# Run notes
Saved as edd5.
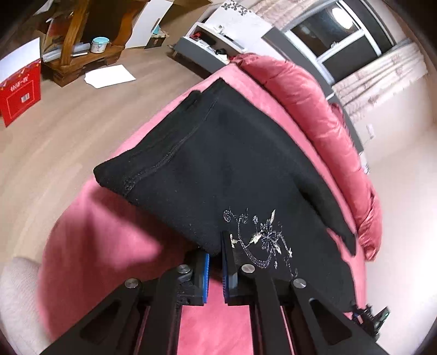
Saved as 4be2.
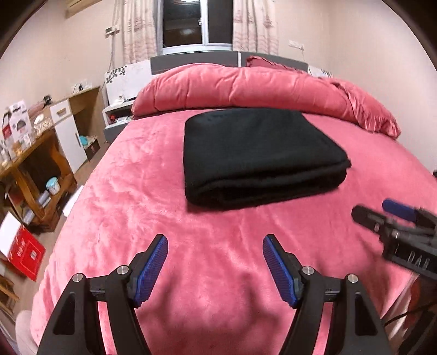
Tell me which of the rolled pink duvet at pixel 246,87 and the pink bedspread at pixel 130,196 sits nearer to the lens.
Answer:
the pink bedspread
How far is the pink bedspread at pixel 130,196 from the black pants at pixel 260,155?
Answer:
0.221 m
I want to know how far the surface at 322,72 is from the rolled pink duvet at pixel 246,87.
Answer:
2.031 m
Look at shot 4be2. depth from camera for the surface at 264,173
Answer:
0.213 m
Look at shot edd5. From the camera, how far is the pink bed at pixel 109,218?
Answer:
0.121 m
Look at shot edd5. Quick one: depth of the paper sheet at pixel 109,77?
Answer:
0.702 m
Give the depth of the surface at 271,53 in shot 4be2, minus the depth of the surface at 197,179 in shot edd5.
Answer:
1.241 m
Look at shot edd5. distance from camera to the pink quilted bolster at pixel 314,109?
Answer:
0.539 m
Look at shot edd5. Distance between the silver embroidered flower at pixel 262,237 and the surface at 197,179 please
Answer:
0.093 m
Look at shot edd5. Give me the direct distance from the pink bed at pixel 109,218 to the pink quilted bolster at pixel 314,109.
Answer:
0.739 m
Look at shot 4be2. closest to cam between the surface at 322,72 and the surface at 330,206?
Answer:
the surface at 330,206
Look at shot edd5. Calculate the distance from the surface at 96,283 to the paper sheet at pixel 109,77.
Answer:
1.131 m
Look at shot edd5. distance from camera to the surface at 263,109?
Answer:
0.429 m
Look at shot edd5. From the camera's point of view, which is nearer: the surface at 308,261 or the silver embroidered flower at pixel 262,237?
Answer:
the silver embroidered flower at pixel 262,237
